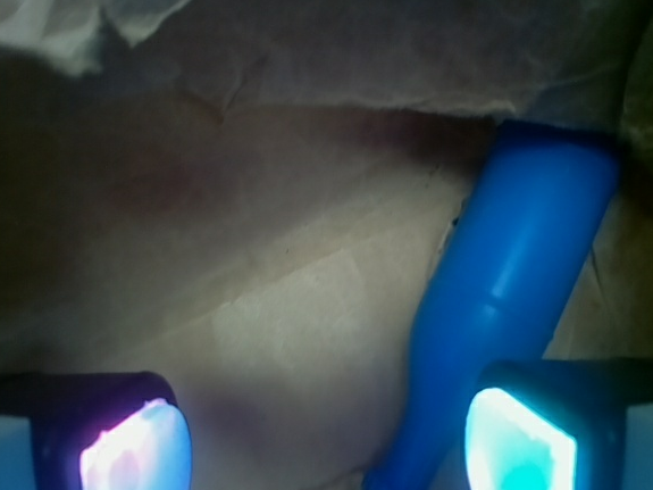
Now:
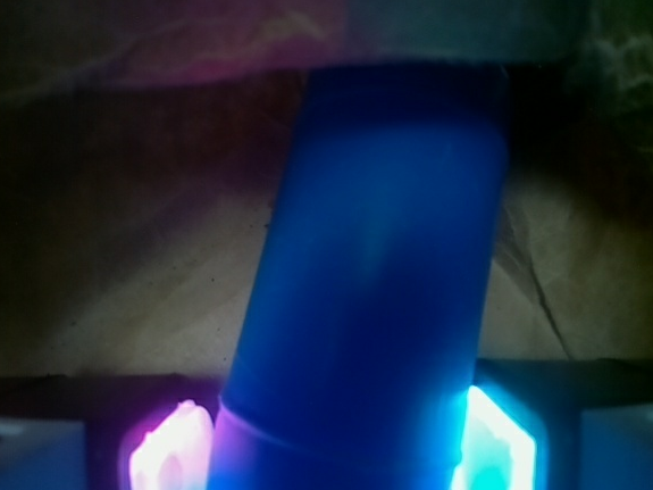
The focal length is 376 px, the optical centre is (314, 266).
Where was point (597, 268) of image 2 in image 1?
[632, 247]
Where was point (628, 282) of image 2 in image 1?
[650, 259]
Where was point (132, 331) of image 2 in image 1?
[343, 234]
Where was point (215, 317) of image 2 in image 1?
[392, 235]
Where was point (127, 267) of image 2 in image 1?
[345, 197]
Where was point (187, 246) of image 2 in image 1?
[381, 190]
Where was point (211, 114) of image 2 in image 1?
[412, 113]
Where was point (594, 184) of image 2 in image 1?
[638, 194]
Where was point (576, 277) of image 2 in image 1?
[617, 250]
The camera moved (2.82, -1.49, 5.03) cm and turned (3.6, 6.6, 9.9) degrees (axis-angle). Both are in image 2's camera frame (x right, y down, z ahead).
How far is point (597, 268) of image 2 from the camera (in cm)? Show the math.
In image 1: (632, 247)
Lens distortion: too large to triangulate
Depth ≈ 6.9 cm
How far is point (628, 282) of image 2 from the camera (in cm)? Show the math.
In image 1: (650, 259)
Lens distortion: too large to triangulate
Depth ≈ 6.8 cm
